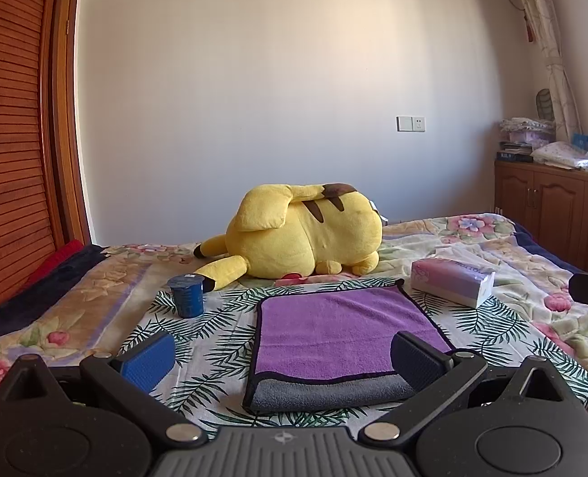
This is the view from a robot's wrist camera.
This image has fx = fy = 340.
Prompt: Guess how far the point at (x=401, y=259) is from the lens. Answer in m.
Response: Approximately 0.839 meters.

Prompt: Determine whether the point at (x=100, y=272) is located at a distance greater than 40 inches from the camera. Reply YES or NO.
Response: NO.

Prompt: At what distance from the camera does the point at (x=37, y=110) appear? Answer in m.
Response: It's 0.672 meters away.

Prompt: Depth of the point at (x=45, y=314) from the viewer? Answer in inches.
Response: 20.2 inches from the camera.

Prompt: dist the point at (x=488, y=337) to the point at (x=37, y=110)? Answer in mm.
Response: Looks like 1146 millimeters.

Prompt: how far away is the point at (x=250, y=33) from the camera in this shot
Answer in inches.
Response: That's 60.4 inches.

